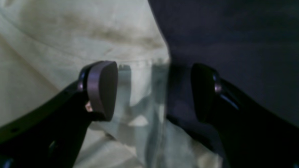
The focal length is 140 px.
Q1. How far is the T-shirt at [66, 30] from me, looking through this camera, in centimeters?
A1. 15.0 centimeters.

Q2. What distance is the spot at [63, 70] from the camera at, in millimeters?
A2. 159 millimeters.

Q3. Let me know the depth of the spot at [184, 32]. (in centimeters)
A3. 14.7 centimeters.

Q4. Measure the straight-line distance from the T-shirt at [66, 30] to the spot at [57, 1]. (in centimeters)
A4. 2.9 centimeters.

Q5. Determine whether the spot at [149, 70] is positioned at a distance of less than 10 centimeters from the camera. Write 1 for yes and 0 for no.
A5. 0

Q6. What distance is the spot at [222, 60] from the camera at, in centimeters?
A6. 15.2 centimeters.

